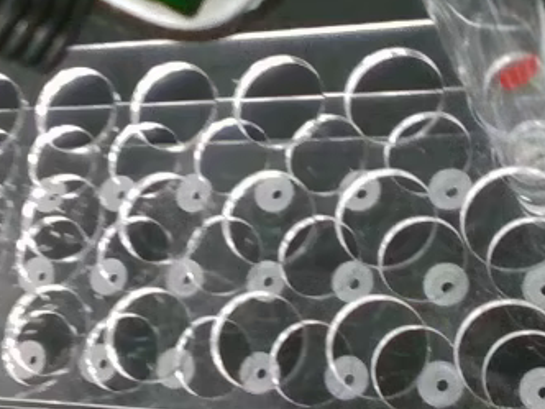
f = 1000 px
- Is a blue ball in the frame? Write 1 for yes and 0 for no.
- 0
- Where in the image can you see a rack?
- <207, 270>
